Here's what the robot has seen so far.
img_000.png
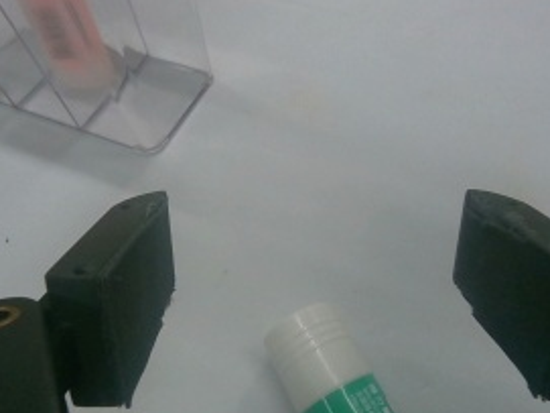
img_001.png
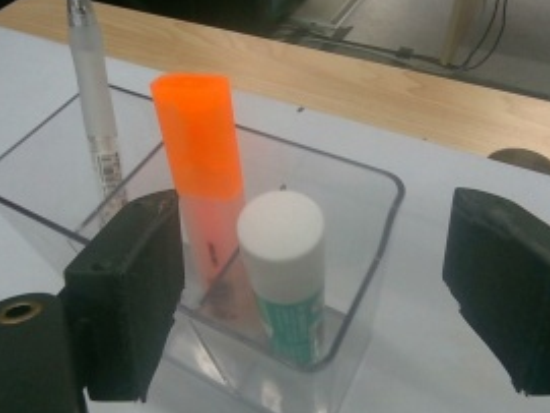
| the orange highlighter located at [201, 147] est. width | 24 mm |
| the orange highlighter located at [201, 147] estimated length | 70 mm |
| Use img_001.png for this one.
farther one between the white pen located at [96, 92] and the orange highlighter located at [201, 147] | the white pen |
